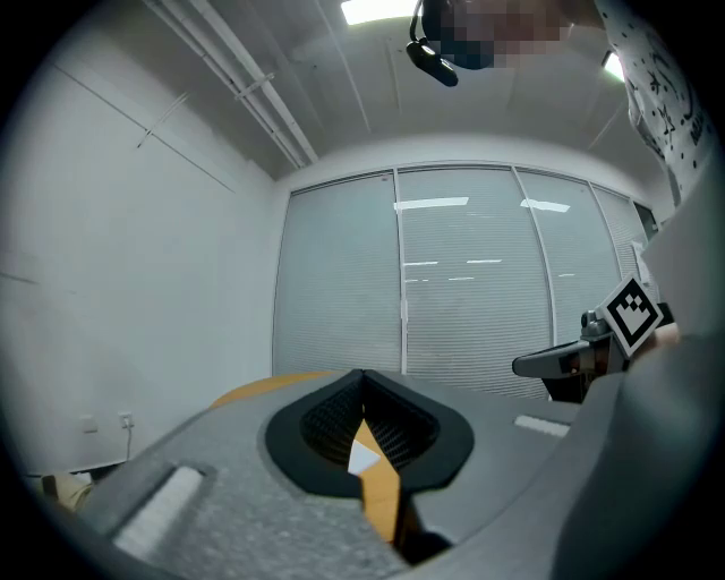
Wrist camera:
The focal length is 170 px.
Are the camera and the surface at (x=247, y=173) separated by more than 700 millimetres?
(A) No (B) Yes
B

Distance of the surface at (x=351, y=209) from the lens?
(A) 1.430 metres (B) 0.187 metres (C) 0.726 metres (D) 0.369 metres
A

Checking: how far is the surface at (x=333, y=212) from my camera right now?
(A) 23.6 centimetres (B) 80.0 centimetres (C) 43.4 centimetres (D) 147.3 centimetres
D

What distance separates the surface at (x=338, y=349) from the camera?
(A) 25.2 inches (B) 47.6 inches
B

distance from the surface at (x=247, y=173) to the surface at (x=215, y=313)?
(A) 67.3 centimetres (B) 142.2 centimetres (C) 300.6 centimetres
B

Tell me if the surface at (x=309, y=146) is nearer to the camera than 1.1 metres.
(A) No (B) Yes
A

